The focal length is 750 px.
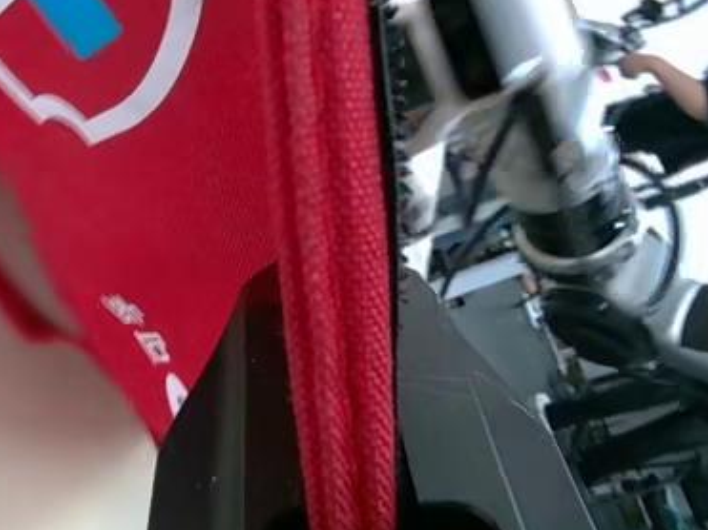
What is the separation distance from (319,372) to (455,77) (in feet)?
0.691

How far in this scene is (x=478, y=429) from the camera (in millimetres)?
66

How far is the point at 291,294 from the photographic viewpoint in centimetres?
6.2

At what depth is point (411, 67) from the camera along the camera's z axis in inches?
10.53

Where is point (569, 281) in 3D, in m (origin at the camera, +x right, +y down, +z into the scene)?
(0.110, 0.008, 0.405)

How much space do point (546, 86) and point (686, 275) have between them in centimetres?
20.1

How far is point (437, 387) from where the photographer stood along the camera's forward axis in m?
0.070

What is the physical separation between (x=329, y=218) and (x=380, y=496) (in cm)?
2.3

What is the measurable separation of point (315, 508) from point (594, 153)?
301 mm

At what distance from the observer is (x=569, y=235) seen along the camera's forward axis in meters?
0.372

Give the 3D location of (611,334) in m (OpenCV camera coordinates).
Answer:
(0.139, 0.037, 0.431)

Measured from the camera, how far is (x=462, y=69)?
25.1cm

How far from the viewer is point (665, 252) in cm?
41.8

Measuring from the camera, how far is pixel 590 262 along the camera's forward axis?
39.1cm

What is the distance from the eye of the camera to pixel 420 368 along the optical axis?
0.234 feet

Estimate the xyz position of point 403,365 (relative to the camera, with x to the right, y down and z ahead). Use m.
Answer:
(0.004, 0.009, 0.072)
